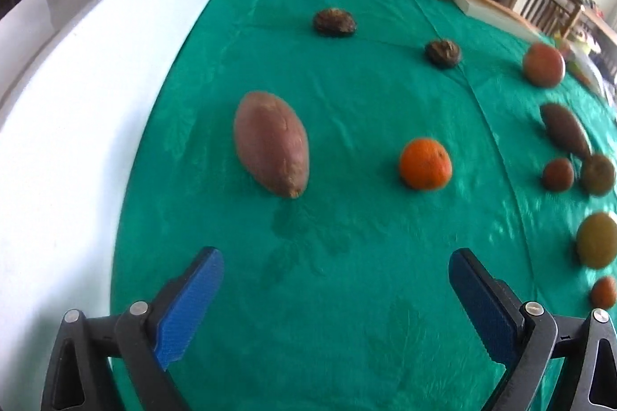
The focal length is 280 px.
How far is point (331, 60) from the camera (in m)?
0.231
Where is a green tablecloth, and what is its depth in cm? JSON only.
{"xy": [366, 304], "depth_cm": 12.6}
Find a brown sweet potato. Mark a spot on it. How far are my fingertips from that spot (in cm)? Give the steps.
Where the fingertips would meet: at (334, 242), depth ≈ 13.1 cm
Brown sweet potato: at (272, 142), depth ≈ 13.1 cm
Forward = object depth - fingertip depth = 13.1 - 13.1 = 0.0 cm
Right of the fingertips ≈ -3.0 cm
Down from the fingertips ≈ -4.8 cm
Distance = sqrt(forward^2 + right^2 + down^2) = sqrt(0.0^2 + (-3.0)^2 + (-4.8)^2) = 5.7 cm
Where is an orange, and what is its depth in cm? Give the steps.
Position in the image: (425, 164)
Edge pixels: (422, 138), (427, 190)
Span in the image = sqrt((427 - 422)^2 + (190 - 138)^2) = 52 px
Physical span ≈ 3.1 cm
Distance = focal length * physical span / span in the image = 280 * 3.1 / 52 = 16.7 cm
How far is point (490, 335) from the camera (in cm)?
6.8
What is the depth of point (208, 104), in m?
0.180
